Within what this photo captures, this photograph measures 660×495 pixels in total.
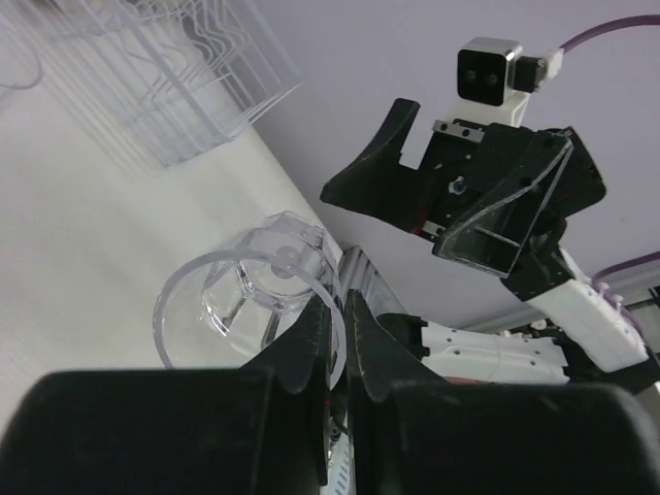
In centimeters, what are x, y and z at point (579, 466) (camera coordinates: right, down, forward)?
(1.7, 1.6, 2.9)

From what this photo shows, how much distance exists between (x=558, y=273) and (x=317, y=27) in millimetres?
526

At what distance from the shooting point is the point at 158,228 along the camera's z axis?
1.490 feet

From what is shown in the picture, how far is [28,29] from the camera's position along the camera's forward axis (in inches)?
16.32

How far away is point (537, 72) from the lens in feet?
0.95

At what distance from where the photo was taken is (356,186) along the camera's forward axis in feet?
1.01

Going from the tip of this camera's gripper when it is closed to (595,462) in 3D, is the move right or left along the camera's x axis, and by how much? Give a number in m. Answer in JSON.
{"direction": "right", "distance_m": 0.018}

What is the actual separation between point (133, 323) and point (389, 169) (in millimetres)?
281

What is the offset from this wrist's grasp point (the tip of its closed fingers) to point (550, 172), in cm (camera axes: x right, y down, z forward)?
(14.4, -7.0, 12.0)

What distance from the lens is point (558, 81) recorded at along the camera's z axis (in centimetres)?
61.6

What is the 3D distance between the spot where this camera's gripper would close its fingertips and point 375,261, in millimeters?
737

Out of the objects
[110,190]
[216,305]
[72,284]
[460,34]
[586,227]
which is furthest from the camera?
[586,227]

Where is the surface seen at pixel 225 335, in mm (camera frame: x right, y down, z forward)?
(-45, 36, 164)

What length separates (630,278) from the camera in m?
0.76

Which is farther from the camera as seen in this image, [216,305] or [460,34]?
[460,34]

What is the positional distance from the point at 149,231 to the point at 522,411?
46.6 cm

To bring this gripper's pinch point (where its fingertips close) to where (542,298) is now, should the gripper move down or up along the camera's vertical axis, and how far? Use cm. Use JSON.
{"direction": "down", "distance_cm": 3.4}

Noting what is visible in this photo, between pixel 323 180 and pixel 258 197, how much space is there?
0.20m

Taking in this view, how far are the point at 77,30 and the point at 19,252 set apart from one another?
297 mm

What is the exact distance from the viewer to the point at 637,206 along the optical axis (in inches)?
27.26

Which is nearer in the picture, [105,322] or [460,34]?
[105,322]

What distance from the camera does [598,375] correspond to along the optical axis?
49.7cm

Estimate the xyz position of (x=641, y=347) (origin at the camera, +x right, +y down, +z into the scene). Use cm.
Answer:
(35.8, 11.5, 46.4)

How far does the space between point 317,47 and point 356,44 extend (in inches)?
2.61

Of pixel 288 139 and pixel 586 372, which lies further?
pixel 288 139

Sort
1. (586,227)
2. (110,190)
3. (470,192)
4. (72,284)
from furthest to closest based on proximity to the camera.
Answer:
(586,227) > (110,190) > (72,284) > (470,192)

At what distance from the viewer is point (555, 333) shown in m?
0.55
